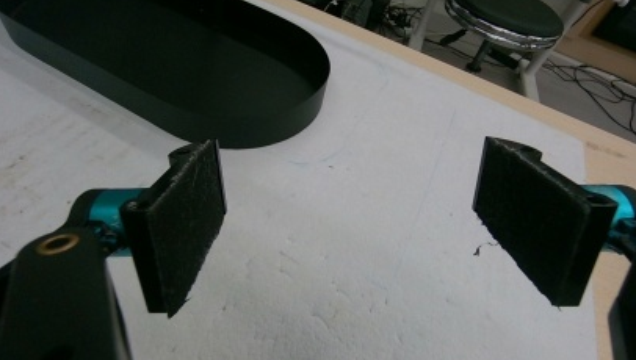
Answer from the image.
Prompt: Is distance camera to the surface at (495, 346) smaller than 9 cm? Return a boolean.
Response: False

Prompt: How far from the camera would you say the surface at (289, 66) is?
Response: 31.5 cm.

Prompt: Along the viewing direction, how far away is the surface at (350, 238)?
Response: 21.2 cm.

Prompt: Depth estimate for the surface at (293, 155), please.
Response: 24.9 cm.

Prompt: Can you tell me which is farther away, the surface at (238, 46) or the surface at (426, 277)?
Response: The surface at (238, 46).

